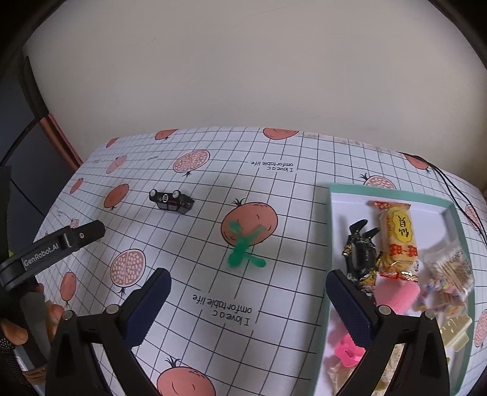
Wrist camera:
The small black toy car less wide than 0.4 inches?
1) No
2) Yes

1

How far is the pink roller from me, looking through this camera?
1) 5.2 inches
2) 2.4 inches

1

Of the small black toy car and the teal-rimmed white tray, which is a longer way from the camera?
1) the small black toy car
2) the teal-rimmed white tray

1

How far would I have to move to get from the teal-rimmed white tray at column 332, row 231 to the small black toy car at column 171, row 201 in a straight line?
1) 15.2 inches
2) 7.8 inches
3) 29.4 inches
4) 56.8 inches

2

